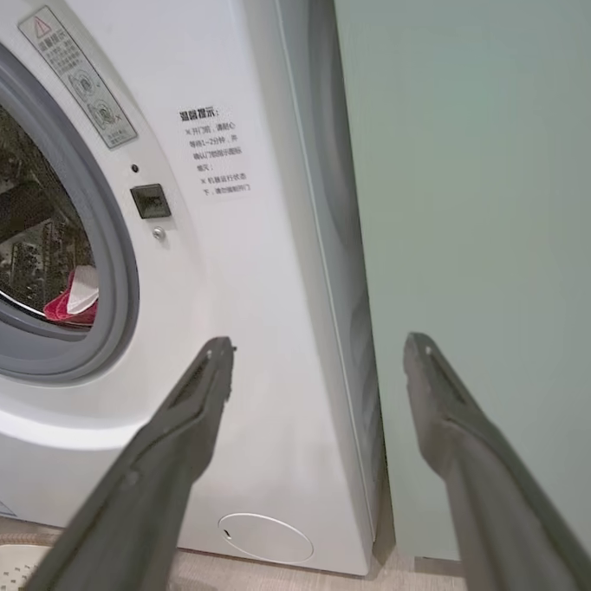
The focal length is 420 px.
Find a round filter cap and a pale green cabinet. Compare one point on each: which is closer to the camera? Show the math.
Round filter cap: at (266, 537), depth ≈ 45.9 cm
Pale green cabinet: at (584, 271), depth ≈ 23.0 cm
Depths: 23.0 < 45.9
Closer: pale green cabinet
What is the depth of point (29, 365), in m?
0.408
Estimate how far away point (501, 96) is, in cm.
19.2
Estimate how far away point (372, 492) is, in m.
0.413
